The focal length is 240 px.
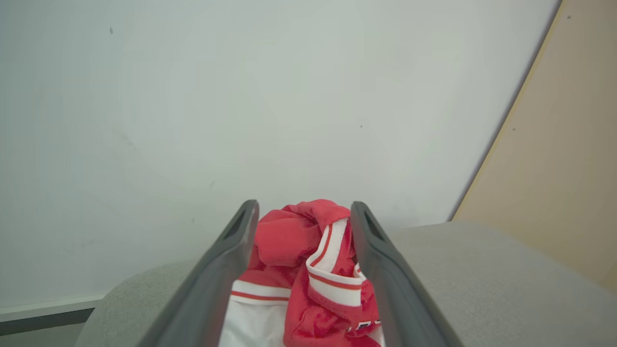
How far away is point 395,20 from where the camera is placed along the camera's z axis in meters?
0.543

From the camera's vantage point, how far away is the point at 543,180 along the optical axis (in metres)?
0.687

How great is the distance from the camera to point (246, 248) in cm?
8.8

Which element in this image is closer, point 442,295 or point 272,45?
point 442,295

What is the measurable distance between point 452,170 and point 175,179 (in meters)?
0.914

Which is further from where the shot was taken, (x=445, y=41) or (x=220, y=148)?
(x=445, y=41)

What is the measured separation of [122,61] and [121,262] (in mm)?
405

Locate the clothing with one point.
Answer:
(288, 241)

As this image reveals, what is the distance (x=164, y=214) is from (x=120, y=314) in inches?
11.37

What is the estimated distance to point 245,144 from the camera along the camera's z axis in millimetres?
512

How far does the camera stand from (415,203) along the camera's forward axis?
0.946m

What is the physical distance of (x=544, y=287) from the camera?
379 millimetres

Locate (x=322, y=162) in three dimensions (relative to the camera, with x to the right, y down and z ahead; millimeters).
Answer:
(39, -78, 634)

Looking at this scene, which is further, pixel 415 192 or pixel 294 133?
pixel 415 192

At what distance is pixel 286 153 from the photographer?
1.873 feet

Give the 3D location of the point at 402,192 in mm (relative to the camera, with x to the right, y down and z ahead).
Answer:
(353, 4, 874)

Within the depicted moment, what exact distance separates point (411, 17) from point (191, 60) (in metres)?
0.518

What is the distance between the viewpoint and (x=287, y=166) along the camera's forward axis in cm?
58.8
